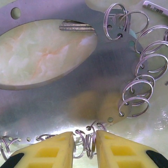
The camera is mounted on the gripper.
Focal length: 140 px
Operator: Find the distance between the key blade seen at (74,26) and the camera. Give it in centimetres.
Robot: Roughly 10.6 cm.
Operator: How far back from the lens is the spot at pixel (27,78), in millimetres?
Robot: 120 mm or so.
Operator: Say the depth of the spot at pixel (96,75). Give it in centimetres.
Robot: The depth is 10.7 cm.
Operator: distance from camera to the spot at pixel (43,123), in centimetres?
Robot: Maybe 12.2 cm.
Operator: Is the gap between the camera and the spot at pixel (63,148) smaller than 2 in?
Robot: Nope
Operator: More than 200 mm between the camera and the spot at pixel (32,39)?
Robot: Nope
